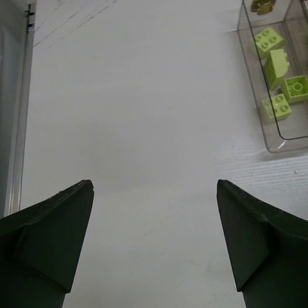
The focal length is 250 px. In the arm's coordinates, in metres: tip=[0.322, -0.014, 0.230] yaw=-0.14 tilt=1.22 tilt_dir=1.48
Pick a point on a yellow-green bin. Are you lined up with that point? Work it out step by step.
Yellow-green bin: pixel (305, 138)
Spot straight below the gripper: (180, 217)
Error right in the image ≈ 0.162 m
Error up in the image ≈ 0.086 m
Image right, in the arm's axes = (cos(yaw), sin(yaw)) = (cos(-0.14), sin(-0.14)) = (0.990, -0.140)
Image up, in the arm's axes = (-sin(yaw), cos(yaw)) = (0.140, 0.990)
Move = error right · image right + error up · image up = 0.162 · (0.990, -0.140) + 0.086 · (0.140, 0.990) = (0.172, 0.062) m
New position = tip + move = (0.322, -0.014) + (0.172, 0.062) = (0.494, 0.048) m
Distance to move = √(0.172² + 0.062²) = 0.183 m
Lined up (within 0.02 m)? 0.183 ≥ 0.02, so no
